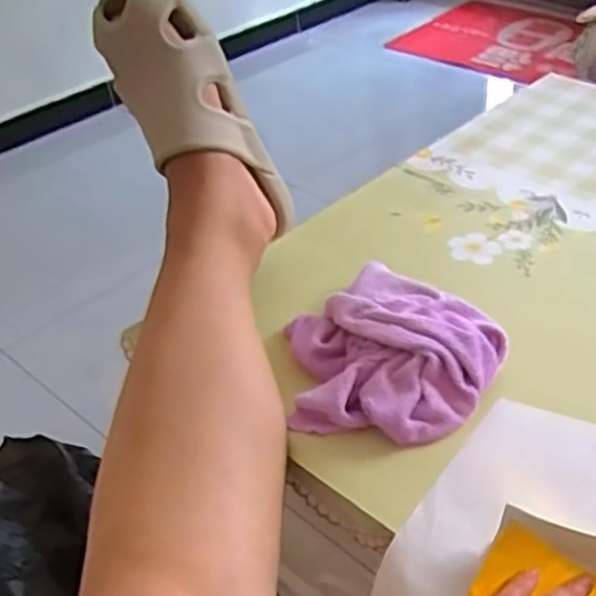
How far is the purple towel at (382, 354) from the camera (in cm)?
63.6
